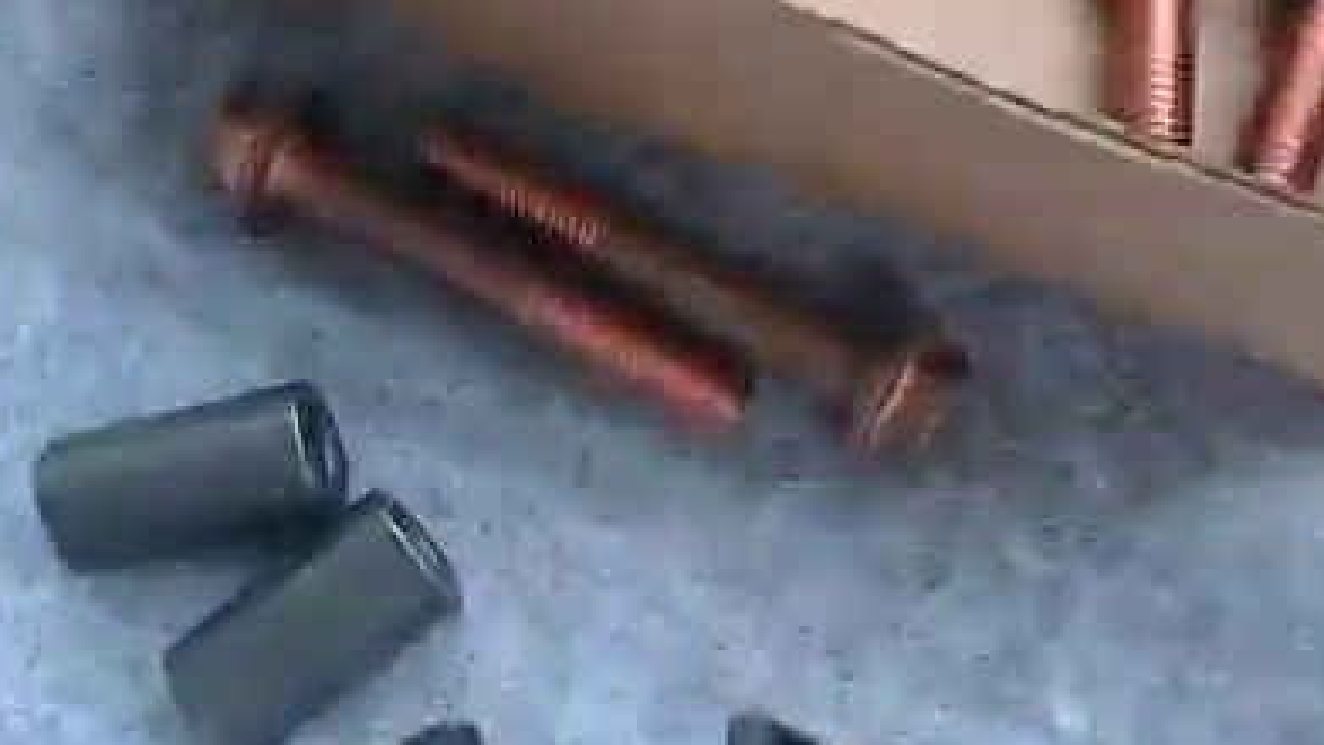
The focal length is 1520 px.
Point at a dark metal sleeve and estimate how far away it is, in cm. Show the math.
Location: (201, 479)
Endpoints: (42, 517), (343, 449)
Size in pixels = √((343 - 42)² + (517 - 449)²) = 309 px
True size ≈ 3.9 cm
Depth = focal length × true size / size in pixels = 1520 × 3.9 / 309 = 19.2 cm
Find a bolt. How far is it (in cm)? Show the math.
Location: (275, 167)
Endpoints: (215, 145), (740, 421)
Size in pixels = √((740 - 215)² + (421 - 145)²) = 593 px
True size ≈ 8.1 cm
Depth = focal length × true size / size in pixels = 1520 × 8.1 / 593 = 20.8 cm
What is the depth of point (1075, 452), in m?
0.19
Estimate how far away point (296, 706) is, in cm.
18.6
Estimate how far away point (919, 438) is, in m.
0.19
